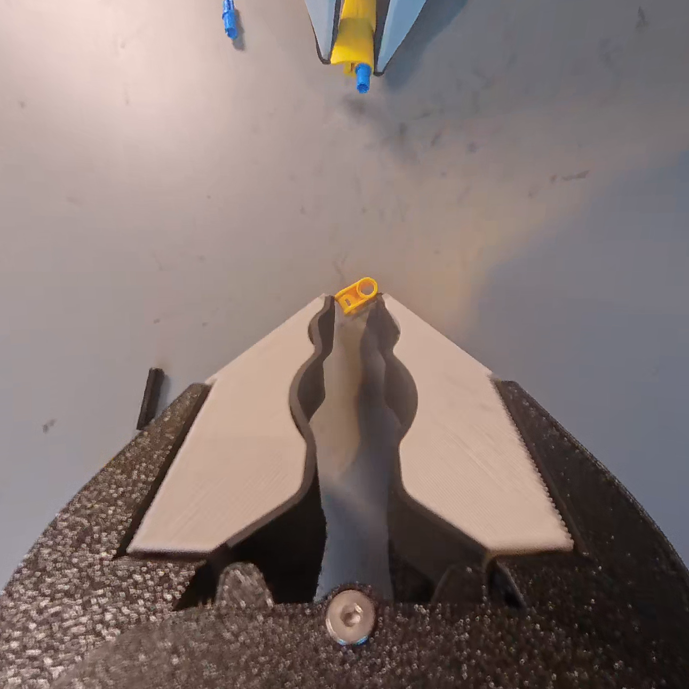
- the point at (262,404) or the point at (31,240) farther away: The point at (31,240).
- depth at the grey tabletop @ (73,165): 0.175 metres.
- depth reading for the point at (605,369): 0.151 metres.
- 3D distance between the grey tabletop @ (73,165) and the point at (31,240): 0.034 metres.
- depth separation the point at (96,495) to the point at (681,377): 0.076 metres.
- the point at (280,176) depth: 0.169 metres.
- the point at (596,416) camera distance: 0.149 metres.
